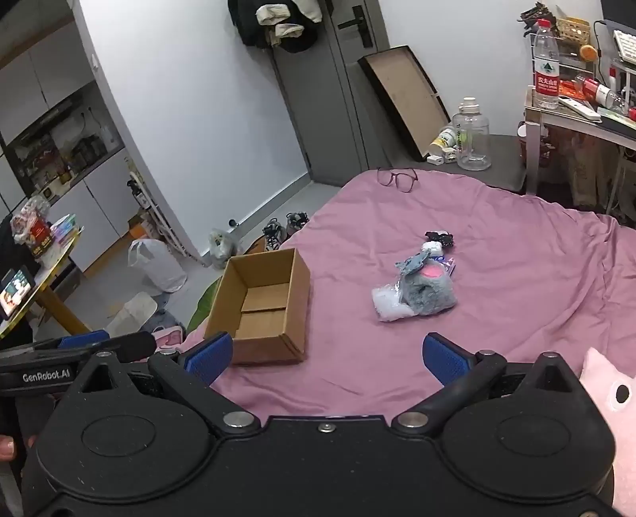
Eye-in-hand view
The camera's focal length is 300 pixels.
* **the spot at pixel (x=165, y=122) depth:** 1.2 m.
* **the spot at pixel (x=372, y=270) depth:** 0.6 m.
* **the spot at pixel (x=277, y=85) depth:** 1.5 m.
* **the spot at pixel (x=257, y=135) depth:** 1.6 m.
